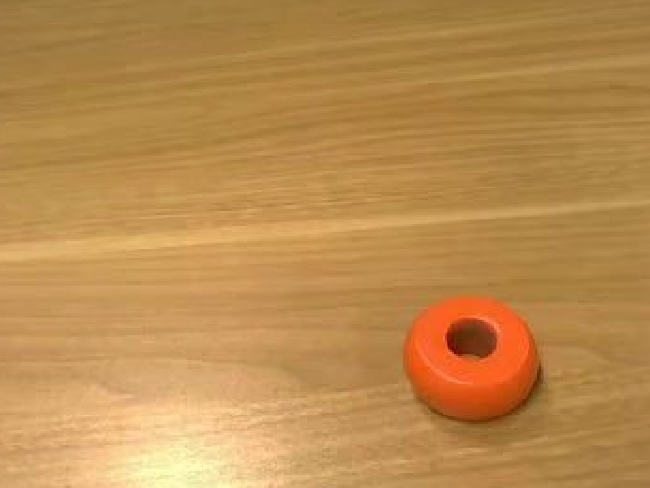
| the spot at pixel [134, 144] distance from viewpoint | 368 millimetres |
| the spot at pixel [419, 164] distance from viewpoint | 338 millimetres |
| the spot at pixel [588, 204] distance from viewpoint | 310 millimetres |
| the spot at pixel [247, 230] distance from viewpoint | 315 millimetres |
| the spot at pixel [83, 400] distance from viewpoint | 258 millimetres |
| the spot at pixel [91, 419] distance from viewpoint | 252 millimetres |
